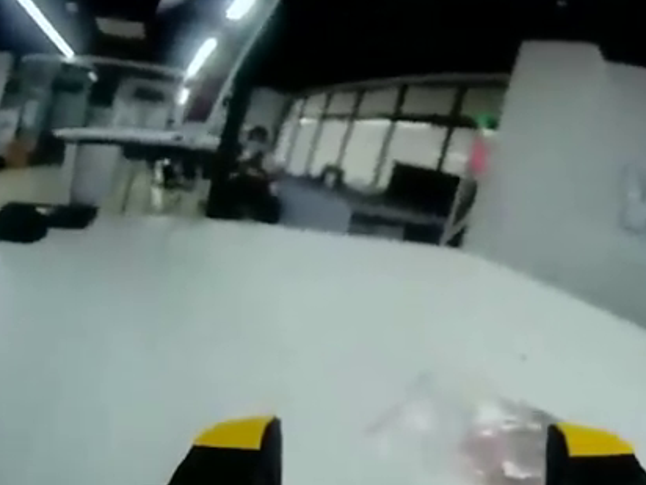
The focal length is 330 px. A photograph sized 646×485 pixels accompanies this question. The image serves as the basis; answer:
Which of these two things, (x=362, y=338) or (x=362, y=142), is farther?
(x=362, y=142)

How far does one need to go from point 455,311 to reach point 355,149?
4.413 meters

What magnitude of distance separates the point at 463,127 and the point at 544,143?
4.175ft

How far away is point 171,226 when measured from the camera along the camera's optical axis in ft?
1.618

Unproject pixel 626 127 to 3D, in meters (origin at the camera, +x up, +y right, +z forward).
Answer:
(0.902, 2.045, 1.512)

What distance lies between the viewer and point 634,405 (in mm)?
194

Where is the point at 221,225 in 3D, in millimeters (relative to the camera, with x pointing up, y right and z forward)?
(32, -182, 577)

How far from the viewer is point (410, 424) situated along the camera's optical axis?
0.578ft

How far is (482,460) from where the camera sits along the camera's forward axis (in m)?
0.145

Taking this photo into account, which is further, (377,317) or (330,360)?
(377,317)

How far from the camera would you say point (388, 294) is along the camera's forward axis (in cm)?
41.1

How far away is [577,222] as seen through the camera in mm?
1816

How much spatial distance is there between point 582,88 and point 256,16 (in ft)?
8.508

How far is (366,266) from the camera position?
1.729 ft

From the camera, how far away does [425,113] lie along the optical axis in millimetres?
3650

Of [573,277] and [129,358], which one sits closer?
[129,358]

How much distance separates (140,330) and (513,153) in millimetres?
2750

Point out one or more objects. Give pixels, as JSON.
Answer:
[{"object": "white table", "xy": [118, 353]}]
